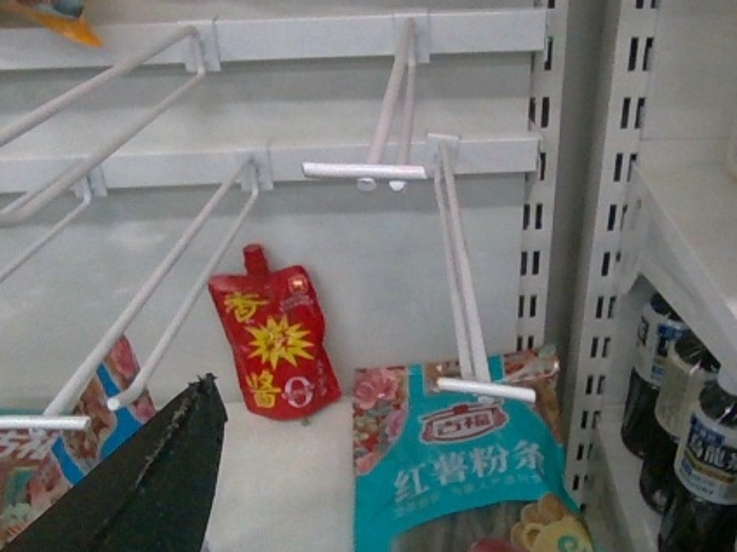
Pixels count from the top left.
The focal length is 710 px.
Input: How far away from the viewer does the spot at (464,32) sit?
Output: About 19.6 in.
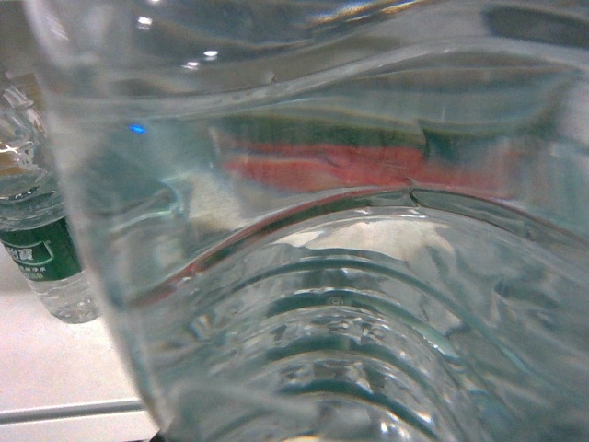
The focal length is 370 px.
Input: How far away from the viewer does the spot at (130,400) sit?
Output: About 11.0 in.
